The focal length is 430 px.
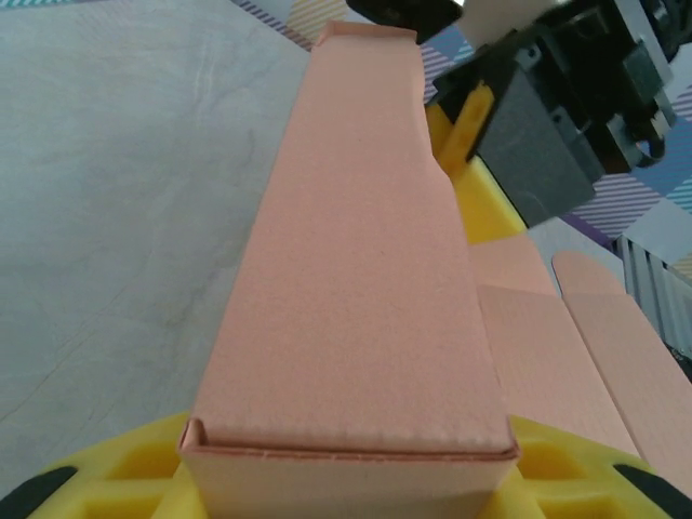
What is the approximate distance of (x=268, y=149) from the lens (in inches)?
16.64

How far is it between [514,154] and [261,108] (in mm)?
374

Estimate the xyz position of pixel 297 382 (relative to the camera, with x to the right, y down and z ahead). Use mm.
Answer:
(-5, 15, 52)

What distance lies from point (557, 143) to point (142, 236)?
26.4 cm

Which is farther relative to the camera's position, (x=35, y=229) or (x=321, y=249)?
(x=35, y=229)

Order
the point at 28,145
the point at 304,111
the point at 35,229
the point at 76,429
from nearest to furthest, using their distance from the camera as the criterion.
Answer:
the point at 304,111, the point at 76,429, the point at 35,229, the point at 28,145

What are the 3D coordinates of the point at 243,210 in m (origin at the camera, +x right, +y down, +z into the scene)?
(-0.080, -0.042, 0.355)

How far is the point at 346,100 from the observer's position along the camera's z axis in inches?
4.32

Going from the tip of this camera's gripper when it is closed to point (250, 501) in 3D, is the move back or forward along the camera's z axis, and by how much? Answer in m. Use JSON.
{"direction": "back", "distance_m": 0.038}

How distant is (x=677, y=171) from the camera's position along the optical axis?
560 millimetres

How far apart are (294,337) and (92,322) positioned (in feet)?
0.776

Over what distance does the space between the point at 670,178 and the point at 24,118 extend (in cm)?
73.4

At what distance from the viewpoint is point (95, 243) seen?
0.281 m

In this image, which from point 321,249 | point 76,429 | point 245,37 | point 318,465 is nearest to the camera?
point 318,465

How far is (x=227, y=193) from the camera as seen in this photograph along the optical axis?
1.184 ft

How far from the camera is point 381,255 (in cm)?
7.0

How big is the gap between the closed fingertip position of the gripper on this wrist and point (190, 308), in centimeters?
21.0

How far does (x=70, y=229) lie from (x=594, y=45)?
30.4 centimetres

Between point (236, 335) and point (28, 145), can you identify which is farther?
point (28, 145)

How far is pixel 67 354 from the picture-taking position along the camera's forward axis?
231mm

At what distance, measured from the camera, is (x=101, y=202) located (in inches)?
11.96

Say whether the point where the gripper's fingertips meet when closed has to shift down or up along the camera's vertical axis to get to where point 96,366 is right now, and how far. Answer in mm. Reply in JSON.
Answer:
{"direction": "down", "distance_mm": 23}

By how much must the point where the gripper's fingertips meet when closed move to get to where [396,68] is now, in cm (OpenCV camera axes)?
(1.6, -9.3, 3.5)

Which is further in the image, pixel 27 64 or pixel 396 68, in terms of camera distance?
pixel 27 64

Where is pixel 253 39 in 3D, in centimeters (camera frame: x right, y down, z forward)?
(-11.7, -29.9, 56.9)

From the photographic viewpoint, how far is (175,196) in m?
0.336

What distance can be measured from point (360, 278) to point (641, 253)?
2.311ft
